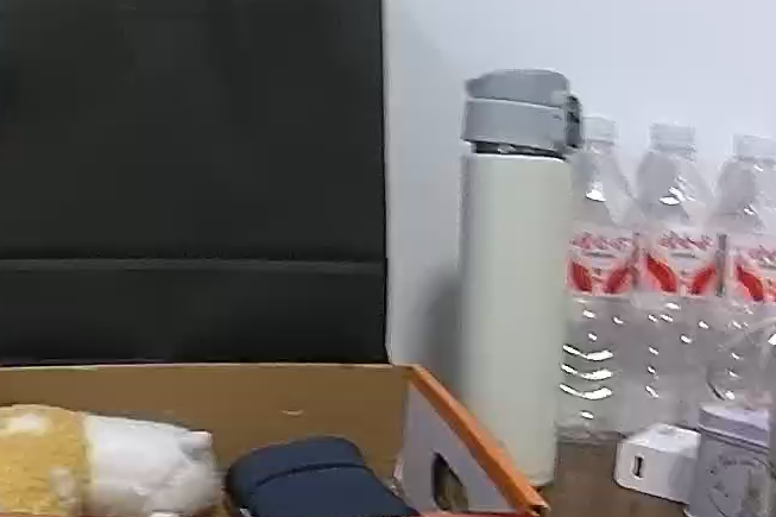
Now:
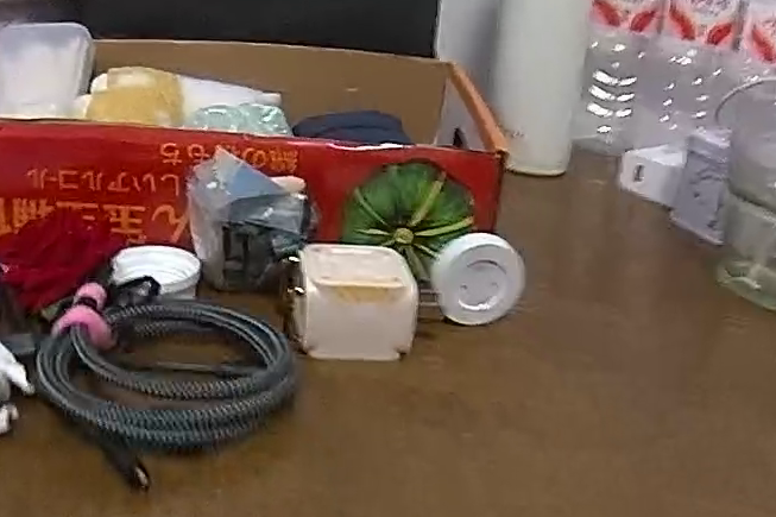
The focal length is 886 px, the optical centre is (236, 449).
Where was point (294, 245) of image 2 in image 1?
out of view
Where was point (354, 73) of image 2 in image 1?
[296, 391]
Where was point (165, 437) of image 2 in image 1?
out of view
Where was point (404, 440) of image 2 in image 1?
out of view
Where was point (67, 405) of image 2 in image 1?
out of view
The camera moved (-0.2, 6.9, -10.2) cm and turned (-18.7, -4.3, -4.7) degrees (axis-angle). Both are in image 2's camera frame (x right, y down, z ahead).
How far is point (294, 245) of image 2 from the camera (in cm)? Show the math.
Match in image 1: out of view, so can't triangulate
Depth by eye ≈ 34.4 cm
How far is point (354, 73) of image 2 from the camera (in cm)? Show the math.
Match in image 1: (296, 391)
Lens distortion: too large to triangulate
Depth by eye ≈ 53.4 cm
